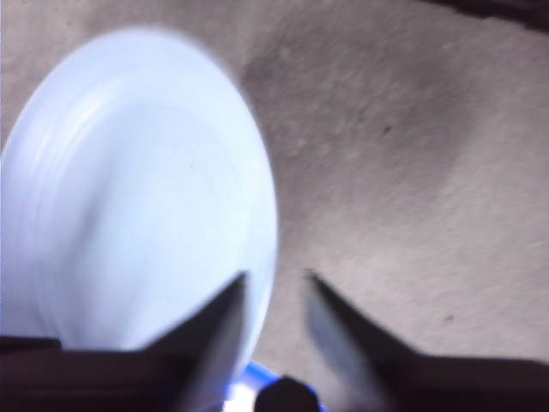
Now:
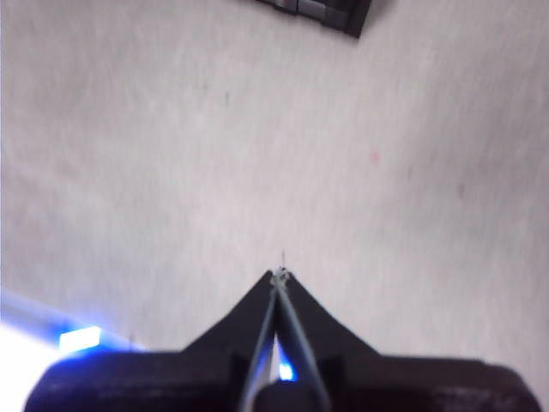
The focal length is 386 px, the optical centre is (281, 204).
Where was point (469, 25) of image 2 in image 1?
out of view
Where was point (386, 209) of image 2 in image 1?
out of view
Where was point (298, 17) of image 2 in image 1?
[487, 13]
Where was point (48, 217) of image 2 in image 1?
hidden
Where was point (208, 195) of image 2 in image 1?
[361, 242]
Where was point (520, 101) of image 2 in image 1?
out of view
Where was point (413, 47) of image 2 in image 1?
out of view
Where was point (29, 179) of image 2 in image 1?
hidden
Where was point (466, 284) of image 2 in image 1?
out of view
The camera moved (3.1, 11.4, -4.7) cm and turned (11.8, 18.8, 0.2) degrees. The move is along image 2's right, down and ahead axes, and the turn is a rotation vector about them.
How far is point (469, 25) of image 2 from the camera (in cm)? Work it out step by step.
Match in image 1: out of view, so can't triangulate
Depth by eye ~ 40.0 cm
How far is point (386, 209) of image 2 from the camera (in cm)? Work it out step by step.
Match in image 1: out of view, so can't triangulate
Depth by eye ~ 38.2 cm
